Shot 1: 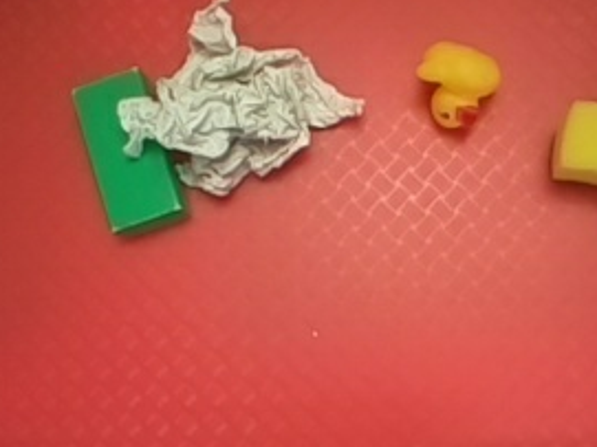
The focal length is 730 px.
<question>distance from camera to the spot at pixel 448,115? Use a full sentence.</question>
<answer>The spot at pixel 448,115 is at a depth of 305 millimetres.</answer>
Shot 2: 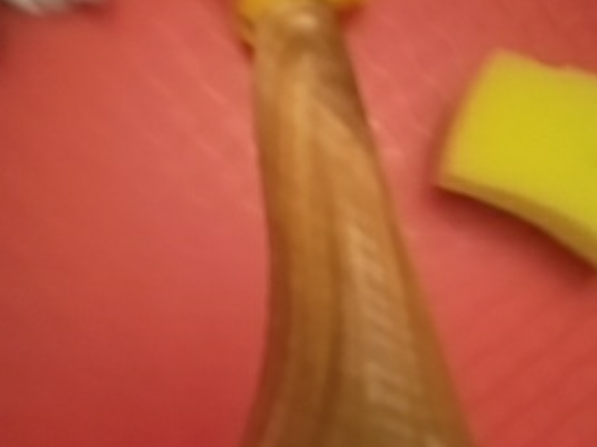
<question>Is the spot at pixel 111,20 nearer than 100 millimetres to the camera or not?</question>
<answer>nope</answer>
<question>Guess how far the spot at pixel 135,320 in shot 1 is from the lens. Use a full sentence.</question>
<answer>The distance from the camera to the spot at pixel 135,320 in shot 1 is 312 millimetres.</answer>
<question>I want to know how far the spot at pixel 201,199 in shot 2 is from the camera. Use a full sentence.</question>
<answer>The estimated depth of the spot at pixel 201,199 in shot 2 from the camera is 179 millimetres.</answer>
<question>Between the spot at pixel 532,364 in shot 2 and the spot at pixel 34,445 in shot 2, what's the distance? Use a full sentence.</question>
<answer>In the real scene, the spot at pixel 532,364 in shot 2 and the spot at pixel 34,445 in shot 2 are separated by 121 millimetres, point to point.</answer>
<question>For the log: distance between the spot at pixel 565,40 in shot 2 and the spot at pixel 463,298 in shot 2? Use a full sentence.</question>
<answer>The spot at pixel 463,298 in shot 2 lies at a distance from the spot at pixel 565,40 in shot 2 of about 71 millimetres.</answer>
